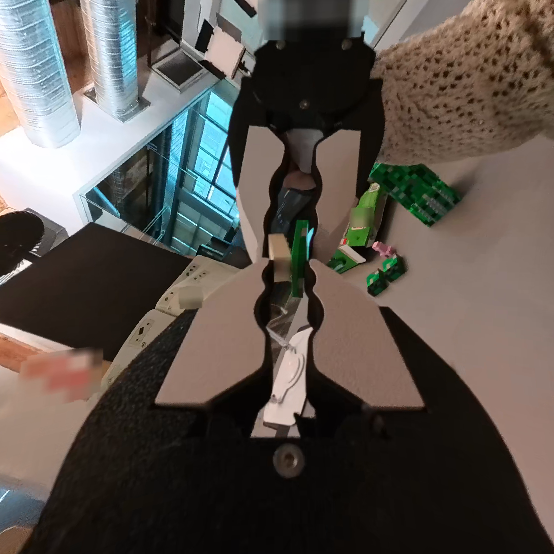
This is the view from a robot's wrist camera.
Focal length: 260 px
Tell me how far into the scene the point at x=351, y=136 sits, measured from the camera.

155mm

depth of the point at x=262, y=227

163mm

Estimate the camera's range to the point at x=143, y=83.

3312mm

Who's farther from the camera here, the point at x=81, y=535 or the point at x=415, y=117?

the point at x=415, y=117

